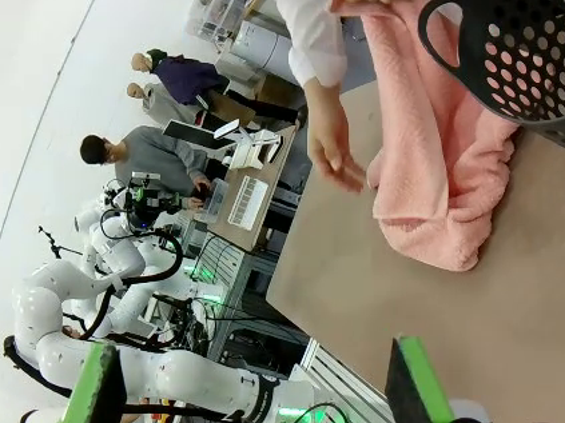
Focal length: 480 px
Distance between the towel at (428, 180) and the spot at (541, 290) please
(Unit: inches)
8.6
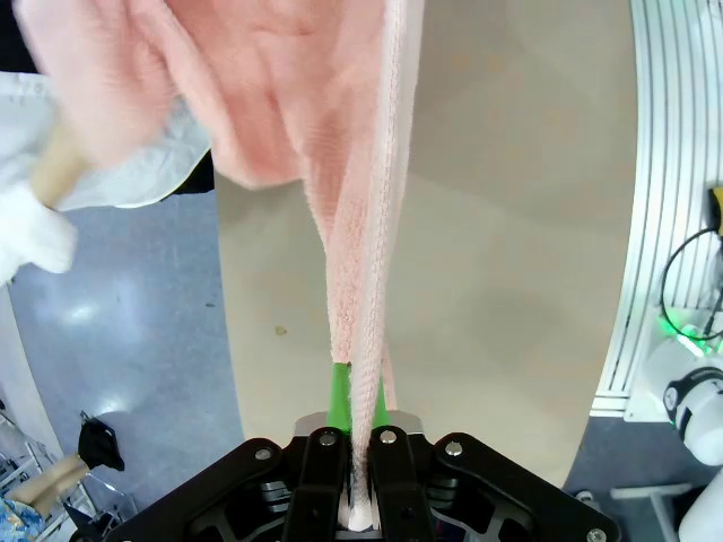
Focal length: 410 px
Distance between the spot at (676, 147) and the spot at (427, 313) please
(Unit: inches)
20.2
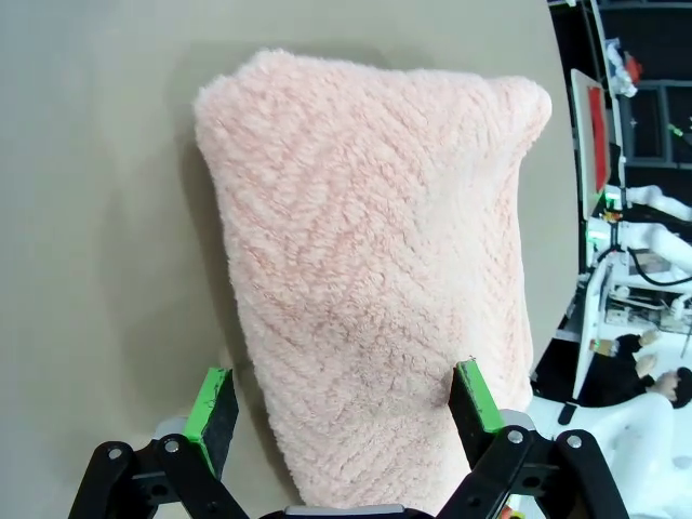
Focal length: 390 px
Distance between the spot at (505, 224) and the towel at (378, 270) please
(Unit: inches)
4.3
